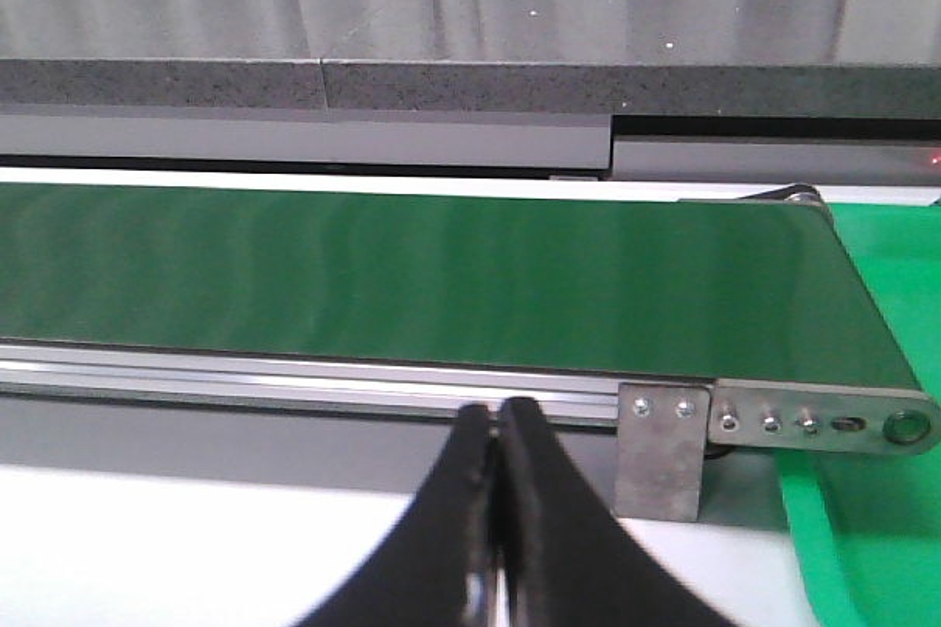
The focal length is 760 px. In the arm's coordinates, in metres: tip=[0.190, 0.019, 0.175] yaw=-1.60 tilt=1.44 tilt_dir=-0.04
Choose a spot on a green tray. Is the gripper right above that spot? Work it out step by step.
Green tray: at (895, 531)
Spot straight below the gripper: below the picture
Gap right in the picture ~ 0.152 m
Gap up in the picture ~ 0.128 m
Picture right, in the arm's axes = (cos(yaw), sin(yaw)) = (cos(-1.60), sin(-1.60)) = (-0.029, -1.000)
Picture up, in the arm's axes = (-sin(yaw), cos(yaw)) = (1.000, -0.029)
Move = gap right * picture right + gap up * picture up = 0.152 * (-0.029, -1.000) + 0.128 * (1.000, -0.029) = (0.124, -0.156) m
New position = tip + move = (0.190, 0.019) + (0.124, -0.156) = (0.314, -0.137) m
Distance to move = sqrt(0.124**2 + (-0.156)**2) = 0.199 m
Lined up (within 0.02 m)? 0.199 >= 0.02, so no
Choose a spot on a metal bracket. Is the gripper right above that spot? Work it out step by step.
Metal bracket: at (660, 416)
Spot straight below the gripper: below the picture
Gap right in the picture ~ 0.059 m
Gap up in the picture ~ 0.138 m
Picture right, in the arm's axes = (cos(yaw), sin(yaw)) = (cos(-1.60), sin(-1.60)) = (-0.029, -1.000)
Picture up, in the arm's axes = (-sin(yaw), cos(yaw)) = (1.000, -0.029)
Move = gap right * picture right + gap up * picture up = 0.059 * (-0.029, -1.000) + 0.138 * (1.000, -0.029) = (0.136, -0.063) m
New position = tip + move = (0.190, 0.019) + (0.136, -0.063) = (0.326, -0.044) m
Distance to move = sqrt(0.136**2 + (-0.063)**2) = 0.150 m
Lined up (within 0.02 m)? 0.150 >= 0.02, so no
